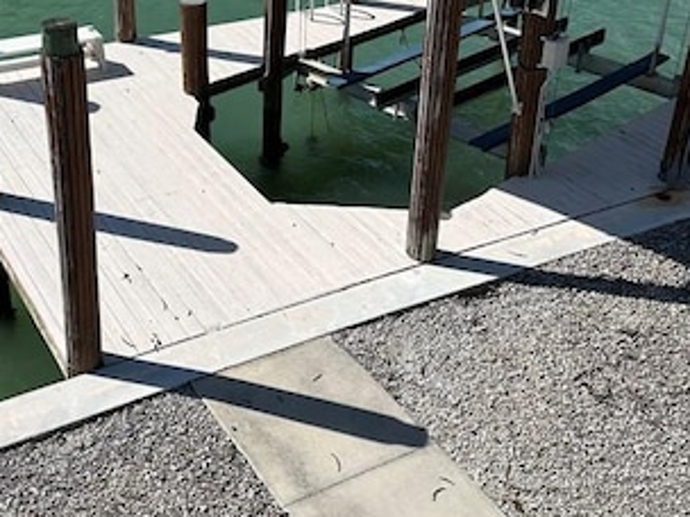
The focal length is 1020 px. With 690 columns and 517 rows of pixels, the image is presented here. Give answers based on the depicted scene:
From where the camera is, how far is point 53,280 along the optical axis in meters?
9.12

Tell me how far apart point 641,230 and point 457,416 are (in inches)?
138

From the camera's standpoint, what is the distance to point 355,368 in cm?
845

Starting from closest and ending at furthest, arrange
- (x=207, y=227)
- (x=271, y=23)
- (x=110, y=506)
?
(x=110, y=506) → (x=207, y=227) → (x=271, y=23)

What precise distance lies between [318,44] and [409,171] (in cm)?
217

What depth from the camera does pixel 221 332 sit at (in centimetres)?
864

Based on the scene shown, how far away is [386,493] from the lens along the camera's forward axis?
7.43 meters

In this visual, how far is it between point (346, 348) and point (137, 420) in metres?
1.88

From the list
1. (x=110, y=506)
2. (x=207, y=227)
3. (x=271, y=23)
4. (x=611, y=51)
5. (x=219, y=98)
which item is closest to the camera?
(x=110, y=506)

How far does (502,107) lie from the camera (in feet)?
50.8

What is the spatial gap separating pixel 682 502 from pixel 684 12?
1384cm

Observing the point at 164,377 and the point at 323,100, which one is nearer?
the point at 164,377

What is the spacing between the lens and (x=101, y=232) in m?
9.87

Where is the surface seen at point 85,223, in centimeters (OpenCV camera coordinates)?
(-195, -26, 753)

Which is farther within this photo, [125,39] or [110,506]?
[125,39]

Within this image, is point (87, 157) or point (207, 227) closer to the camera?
point (87, 157)

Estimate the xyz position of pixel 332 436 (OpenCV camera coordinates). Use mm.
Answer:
(-104, 1330, 7819)

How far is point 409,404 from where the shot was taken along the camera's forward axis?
820 centimetres

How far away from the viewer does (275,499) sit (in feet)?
23.9

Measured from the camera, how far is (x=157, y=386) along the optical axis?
8029 mm

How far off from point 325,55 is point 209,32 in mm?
1756

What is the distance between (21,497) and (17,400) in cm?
99

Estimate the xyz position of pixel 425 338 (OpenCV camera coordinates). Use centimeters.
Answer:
(67, 67, 884)
